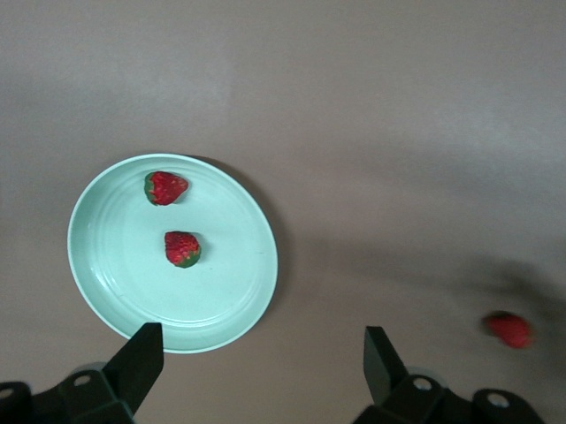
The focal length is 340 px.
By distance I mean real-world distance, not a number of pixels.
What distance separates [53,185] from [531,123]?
0.447 meters

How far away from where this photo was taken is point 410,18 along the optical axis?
0.280m

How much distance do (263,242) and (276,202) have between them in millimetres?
39

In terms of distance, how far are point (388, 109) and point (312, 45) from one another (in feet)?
0.280

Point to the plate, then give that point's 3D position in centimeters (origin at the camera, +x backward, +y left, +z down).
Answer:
[106,291], at (-34.3, 18.1, 7.7)

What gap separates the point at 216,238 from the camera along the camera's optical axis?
33.3cm

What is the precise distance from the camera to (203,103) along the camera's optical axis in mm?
306

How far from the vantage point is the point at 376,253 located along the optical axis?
334mm

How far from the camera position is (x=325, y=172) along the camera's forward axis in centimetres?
31.6

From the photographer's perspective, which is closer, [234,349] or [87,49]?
[87,49]

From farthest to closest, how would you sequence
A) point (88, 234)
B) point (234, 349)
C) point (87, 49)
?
point (234, 349) > point (88, 234) > point (87, 49)

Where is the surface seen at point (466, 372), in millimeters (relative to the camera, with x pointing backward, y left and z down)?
(-364, -194, 168)

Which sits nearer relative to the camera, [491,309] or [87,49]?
[87,49]

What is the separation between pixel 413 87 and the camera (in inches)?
11.54

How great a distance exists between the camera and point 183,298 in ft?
1.151

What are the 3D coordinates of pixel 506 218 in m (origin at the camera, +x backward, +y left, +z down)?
(-0.319, -0.207, 0.003)

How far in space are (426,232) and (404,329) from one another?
107 mm

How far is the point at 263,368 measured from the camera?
37.5 centimetres
